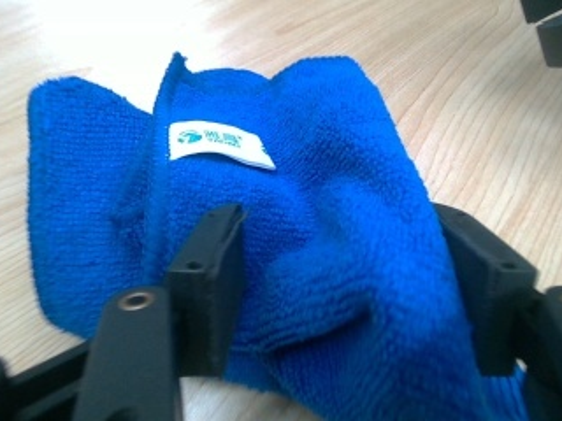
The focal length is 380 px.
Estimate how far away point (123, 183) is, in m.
0.119
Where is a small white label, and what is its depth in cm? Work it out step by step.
Pixel: (197, 135)
Opposite edges: (170, 138), (264, 148)
Size in the image = sqrt((264 - 170)^2 + (148 - 138)^2) = 95 px
Physical size: about 2.9 cm
Depth = focal length * physical size / size in the image = 380 * 2.9 / 95 = 11.6 cm
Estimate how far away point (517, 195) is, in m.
0.182
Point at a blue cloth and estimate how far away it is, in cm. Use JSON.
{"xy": [352, 341], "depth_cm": 8.1}
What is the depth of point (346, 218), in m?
0.088
